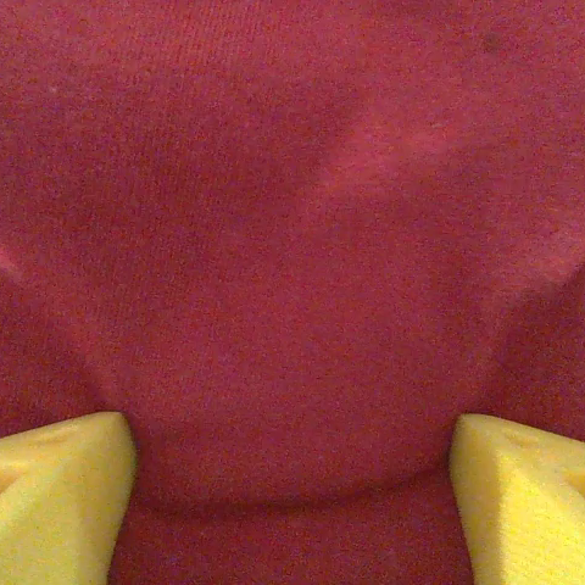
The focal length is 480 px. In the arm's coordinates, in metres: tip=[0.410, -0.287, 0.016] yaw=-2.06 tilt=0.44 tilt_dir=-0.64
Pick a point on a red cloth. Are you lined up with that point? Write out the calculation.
Red cloth: at (287, 243)
Going straight down, the gripper lands at: (289, 439)
Offset right in the picture ≈ -0.001 m
Offset up in the picture ≈ 0.039 m
Picture right, in the arm's axes = (cos(yaw), sin(yaw)) = (cos(-2.06), sin(-2.06)) = (-0.470, -0.883)
Picture up, in the arm's axes = (-sin(yaw), cos(yaw)) = (0.883, -0.470)
Move = offset right × picture right + offset up × picture up = -0.001 × (-0.470, -0.883) + 0.039 × (0.883, -0.470) = (0.035, -0.017) m
Goal = tip + move = (0.410, -0.287) + (0.035, -0.017) = (0.445, -0.304) m
Length of the move = √(0.035² + (-0.017)²) = 0.039 m
Lined up (within 0.02 m)? 0.039 ≥ 0.02, so no
